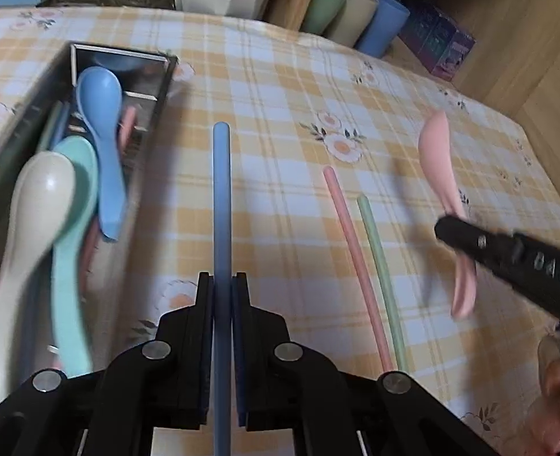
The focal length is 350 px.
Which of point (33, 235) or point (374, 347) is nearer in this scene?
point (33, 235)

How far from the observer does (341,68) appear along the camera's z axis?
406 mm

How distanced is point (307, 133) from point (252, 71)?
0.320ft

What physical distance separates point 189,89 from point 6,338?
25.2cm

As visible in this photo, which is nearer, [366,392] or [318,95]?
[366,392]

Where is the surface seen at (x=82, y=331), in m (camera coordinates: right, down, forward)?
(-0.089, 0.051, 0.142)

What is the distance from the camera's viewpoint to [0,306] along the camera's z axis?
12.5cm

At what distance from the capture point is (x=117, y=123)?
0.227 metres

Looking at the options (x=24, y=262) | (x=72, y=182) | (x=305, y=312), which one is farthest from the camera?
(x=305, y=312)

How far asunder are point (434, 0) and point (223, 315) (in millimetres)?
847

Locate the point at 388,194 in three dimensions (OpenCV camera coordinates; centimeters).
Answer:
(9.7, -2.8, 30.6)

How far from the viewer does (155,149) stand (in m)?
0.240

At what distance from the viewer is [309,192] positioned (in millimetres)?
271

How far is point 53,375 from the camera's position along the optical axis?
0.201ft

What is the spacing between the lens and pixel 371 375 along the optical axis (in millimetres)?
204

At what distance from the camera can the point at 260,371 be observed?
0.075 m

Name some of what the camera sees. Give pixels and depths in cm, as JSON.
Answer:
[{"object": "long blue chopstick", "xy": [221, 200], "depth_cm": 14.2}, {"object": "pink chopstick", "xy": [355, 262], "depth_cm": 24.8}, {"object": "cream spoon", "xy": [33, 223], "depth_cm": 15.3}]

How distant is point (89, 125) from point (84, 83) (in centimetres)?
4.6
